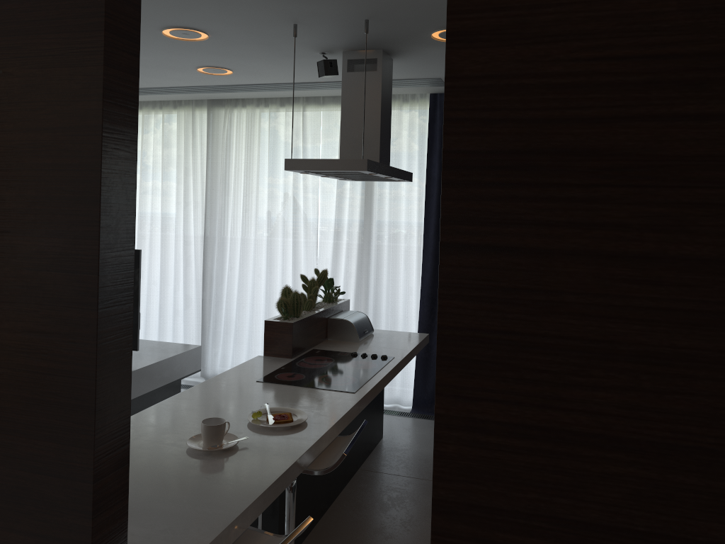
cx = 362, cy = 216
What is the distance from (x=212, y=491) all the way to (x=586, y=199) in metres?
1.47

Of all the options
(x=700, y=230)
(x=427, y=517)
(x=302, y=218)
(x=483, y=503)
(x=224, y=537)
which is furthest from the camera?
(x=302, y=218)

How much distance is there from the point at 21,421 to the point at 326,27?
2.50 metres

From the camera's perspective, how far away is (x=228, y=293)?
5.59m

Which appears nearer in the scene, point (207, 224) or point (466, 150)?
point (466, 150)

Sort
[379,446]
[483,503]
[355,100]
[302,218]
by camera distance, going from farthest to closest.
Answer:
[302,218] → [379,446] → [355,100] → [483,503]

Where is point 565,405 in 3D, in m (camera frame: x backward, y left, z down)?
(-0.95, -0.31, 0.29)

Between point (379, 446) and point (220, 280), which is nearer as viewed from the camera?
point (379, 446)

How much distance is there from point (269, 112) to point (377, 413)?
8.85 ft

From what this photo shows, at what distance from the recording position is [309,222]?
17.7 ft

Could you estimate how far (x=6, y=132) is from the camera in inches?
49.7

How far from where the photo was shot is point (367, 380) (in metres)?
3.11

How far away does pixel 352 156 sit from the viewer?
371 cm

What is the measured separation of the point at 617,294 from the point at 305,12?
2448 mm

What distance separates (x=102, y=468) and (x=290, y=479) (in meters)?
0.95

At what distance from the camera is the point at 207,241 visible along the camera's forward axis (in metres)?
5.65

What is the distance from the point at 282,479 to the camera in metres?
1.99

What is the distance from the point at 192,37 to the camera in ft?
11.5

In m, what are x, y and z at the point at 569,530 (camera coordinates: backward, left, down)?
(-0.95, -0.31, 0.48)

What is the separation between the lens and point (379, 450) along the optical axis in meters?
4.20

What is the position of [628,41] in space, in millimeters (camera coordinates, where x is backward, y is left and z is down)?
(-923, -393, -258)

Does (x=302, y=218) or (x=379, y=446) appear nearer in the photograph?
(x=379, y=446)

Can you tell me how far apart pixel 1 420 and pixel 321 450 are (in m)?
1.30
